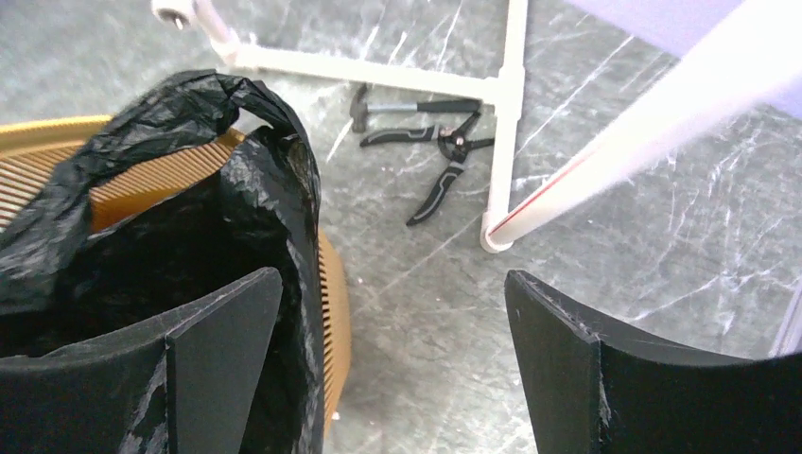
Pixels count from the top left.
For the fingertips to be even with the trash bin seen at (40, 142), the arm must advance 106 mm.
Relative to the jaws, the side-to-side position of the hammer is 66 mm to the right.
With respect to the fingers, the bag seen at (163, 250) is located on the left.
The white pipe seen at (739, 68) sits 127 mm from the camera.
The white pipe seen at (739, 68) is positioned to the gripper's right.
Along the gripper's pointing direction, the hammer lies ahead of the fingertips by 385 mm.
